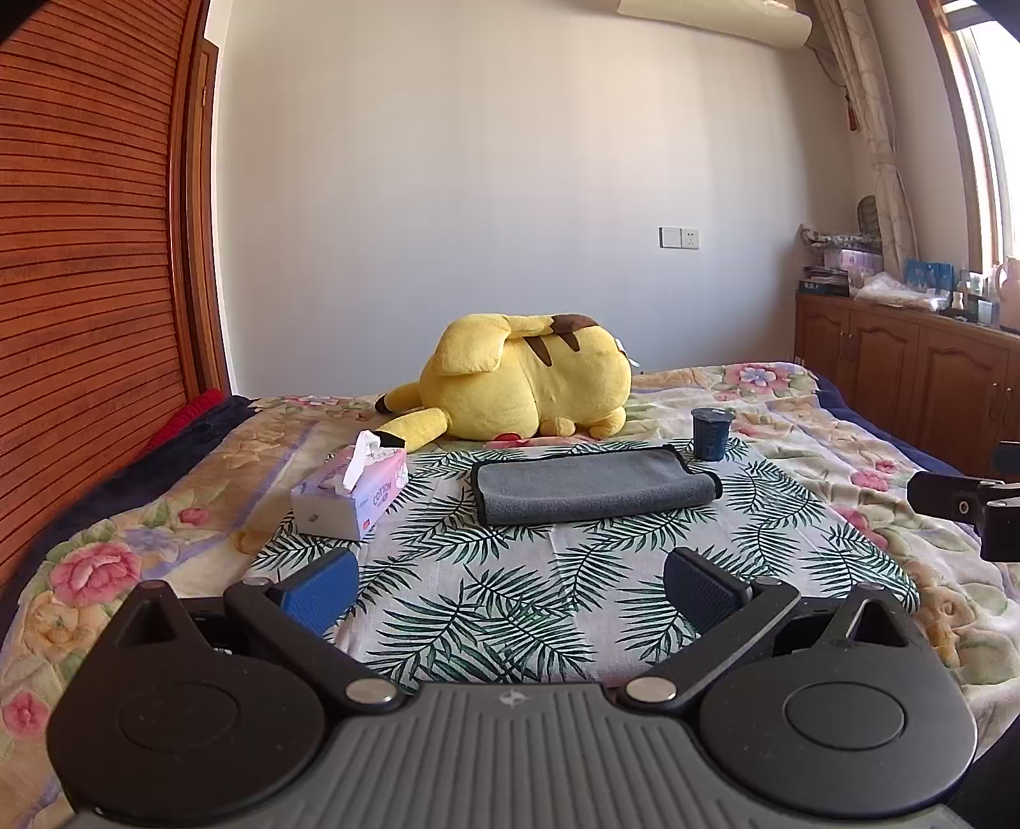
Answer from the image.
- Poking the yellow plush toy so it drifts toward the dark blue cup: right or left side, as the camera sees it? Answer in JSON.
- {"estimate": "left"}
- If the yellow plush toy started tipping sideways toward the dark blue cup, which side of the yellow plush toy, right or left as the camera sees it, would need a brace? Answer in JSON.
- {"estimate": "right"}
